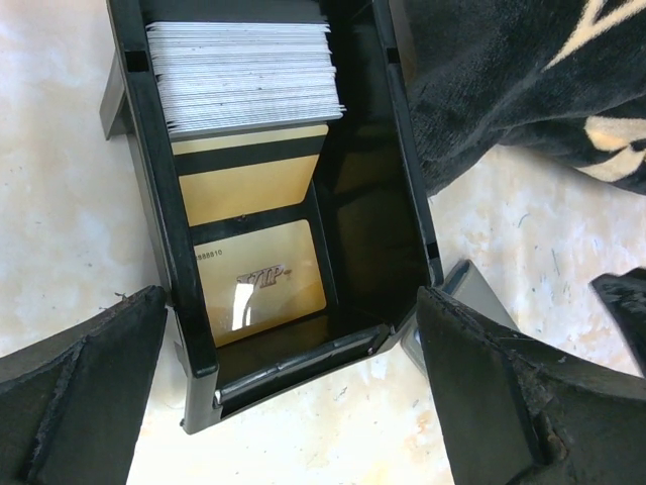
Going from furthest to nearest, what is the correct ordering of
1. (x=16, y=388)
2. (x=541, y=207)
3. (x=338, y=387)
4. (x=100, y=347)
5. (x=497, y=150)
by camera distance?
(x=541, y=207) > (x=497, y=150) > (x=338, y=387) > (x=100, y=347) > (x=16, y=388)

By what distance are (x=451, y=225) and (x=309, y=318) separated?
0.137 metres

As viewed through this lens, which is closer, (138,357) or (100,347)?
(100,347)

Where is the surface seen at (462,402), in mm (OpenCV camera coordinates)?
(35, 41, 113)

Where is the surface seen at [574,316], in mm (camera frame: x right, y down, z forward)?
(221, 66, 400)

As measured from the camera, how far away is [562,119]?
29.2 centimetres

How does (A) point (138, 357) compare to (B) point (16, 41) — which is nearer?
(A) point (138, 357)

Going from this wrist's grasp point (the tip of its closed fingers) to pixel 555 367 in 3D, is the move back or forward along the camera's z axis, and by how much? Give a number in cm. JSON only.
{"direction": "back", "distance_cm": 6.5}

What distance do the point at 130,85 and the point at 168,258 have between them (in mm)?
57

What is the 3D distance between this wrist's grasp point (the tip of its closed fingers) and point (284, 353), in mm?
67

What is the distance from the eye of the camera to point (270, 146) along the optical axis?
205 millimetres

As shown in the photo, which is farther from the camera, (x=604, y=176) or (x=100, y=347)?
(x=604, y=176)

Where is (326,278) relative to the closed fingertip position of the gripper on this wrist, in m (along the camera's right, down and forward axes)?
(0.013, 0.002, 0.112)

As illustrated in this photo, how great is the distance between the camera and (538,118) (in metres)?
0.242

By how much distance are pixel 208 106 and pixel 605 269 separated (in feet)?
1.356

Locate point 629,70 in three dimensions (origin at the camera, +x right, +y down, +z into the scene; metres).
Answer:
(0.148, -0.084, 0.222)

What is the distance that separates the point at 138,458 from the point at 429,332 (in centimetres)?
15.7

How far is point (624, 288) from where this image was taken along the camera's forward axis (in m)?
0.257

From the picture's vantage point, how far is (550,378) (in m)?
0.078

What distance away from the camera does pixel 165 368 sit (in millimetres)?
211

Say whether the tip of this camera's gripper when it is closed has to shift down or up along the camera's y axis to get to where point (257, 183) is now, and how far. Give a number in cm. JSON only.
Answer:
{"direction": "up", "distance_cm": 4.9}

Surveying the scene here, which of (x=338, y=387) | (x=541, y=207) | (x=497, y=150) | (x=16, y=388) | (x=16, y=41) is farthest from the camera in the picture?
(x=541, y=207)

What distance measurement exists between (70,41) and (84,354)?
17.3cm

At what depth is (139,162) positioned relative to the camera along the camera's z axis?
0.148 meters

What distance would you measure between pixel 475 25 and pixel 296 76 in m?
0.087

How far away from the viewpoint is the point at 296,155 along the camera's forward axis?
22.0 cm

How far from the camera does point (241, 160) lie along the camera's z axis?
202 mm
